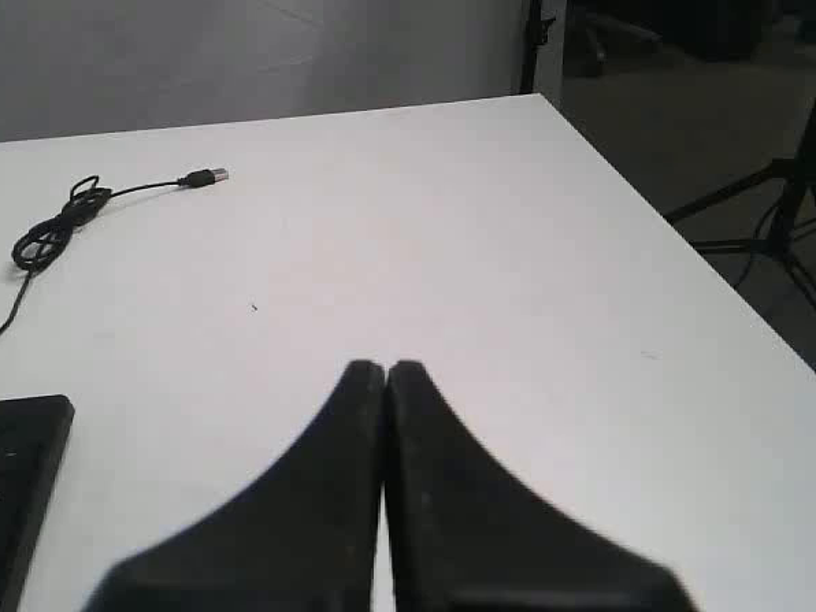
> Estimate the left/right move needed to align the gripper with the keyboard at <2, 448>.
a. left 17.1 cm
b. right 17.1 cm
a
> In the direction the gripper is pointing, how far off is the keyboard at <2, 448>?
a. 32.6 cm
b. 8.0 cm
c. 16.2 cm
c
